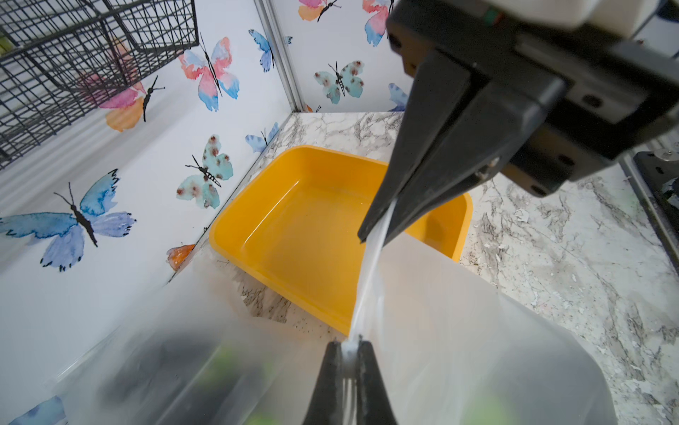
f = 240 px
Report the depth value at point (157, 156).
~0.406 m
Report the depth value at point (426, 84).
~0.085 m
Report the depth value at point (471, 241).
~0.368 m
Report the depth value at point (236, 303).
~0.352 m
